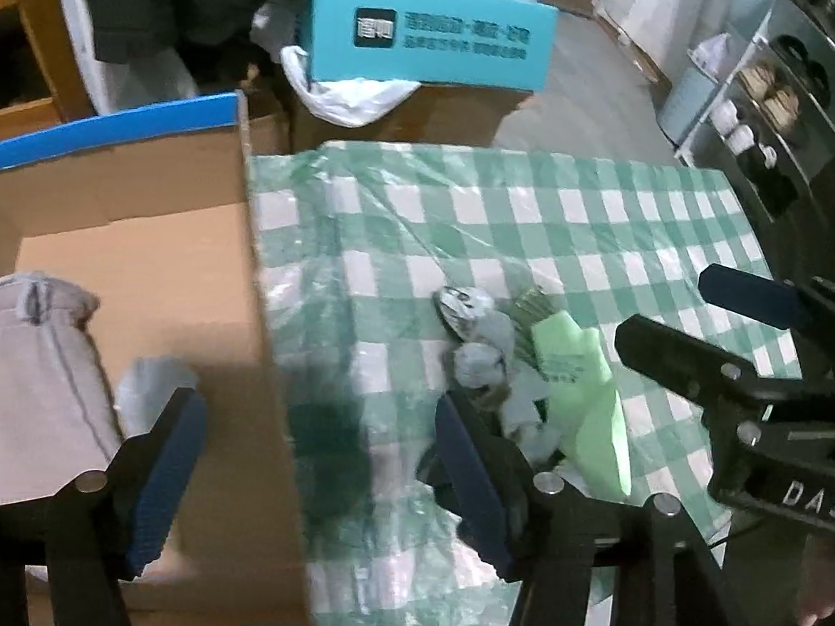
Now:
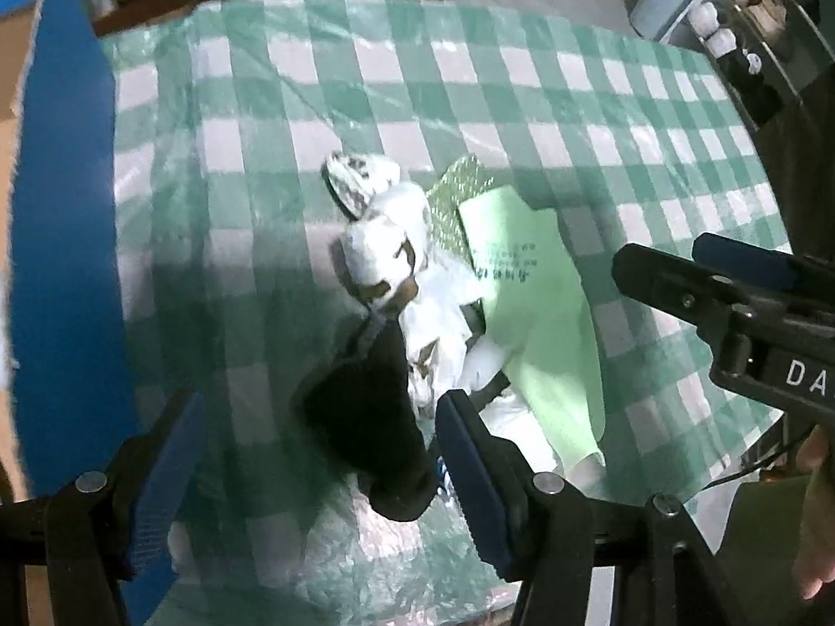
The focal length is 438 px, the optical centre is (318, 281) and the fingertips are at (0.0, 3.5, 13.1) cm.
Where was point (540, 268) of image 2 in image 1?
[585, 373]
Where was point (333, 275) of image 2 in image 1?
[443, 379]
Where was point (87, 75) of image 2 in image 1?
[248, 198]
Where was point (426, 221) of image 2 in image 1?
[513, 342]
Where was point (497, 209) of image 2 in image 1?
[556, 328]
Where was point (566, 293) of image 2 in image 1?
[603, 391]
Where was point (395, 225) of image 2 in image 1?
[494, 345]
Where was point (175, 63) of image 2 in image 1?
[313, 195]
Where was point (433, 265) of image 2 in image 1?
[516, 374]
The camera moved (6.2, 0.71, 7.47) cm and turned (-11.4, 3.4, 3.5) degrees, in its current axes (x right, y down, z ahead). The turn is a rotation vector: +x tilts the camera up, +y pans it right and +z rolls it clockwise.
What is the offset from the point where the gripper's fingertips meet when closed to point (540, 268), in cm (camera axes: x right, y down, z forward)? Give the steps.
In image 1: (585, 373)
Lens distortion: too large to triangulate
Estimated depth ≈ 23.0 cm
Right of the camera ≈ 12.8 cm
Down from the camera ≈ -0.7 cm
From the fingertips = (right, down, depth) − fingertips = (12.8, -0.7, 23.0) − (0.0, 3.5, 13.1) = (12.8, -4.2, 9.9) cm
Would the fingertips close on that exact spot? no
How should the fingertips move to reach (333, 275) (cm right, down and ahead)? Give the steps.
In image 1: (443, 379)
Lens distortion: too large to triangulate
Estimated depth ≈ 22.5 cm
Right of the camera = (x − centre x) × depth / focal length = (333 − 318) × 22.5 / 438 = 0.8 cm
Down from the camera = (y − centre y) × depth / focal length = (275 − 281) × 22.5 / 438 = -0.3 cm
From the fingertips = (right, down, depth) − fingertips = (0.8, -0.3, 22.5) − (0.0, 3.5, 13.1) = (0.8, -3.8, 9.4) cm
Would the fingertips close on that exact spot? no
